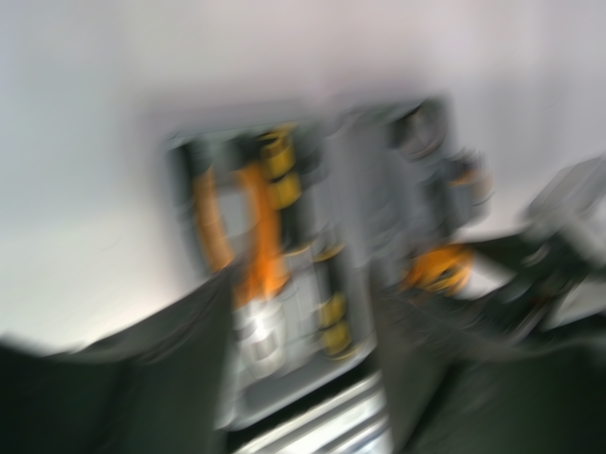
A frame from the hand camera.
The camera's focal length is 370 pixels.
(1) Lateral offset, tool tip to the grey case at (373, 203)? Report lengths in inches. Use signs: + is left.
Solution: -2.3
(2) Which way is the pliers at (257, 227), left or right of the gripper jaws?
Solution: left
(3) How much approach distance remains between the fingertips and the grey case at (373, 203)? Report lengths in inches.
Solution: 5.2
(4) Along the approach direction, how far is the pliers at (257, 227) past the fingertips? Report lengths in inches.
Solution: 2.9
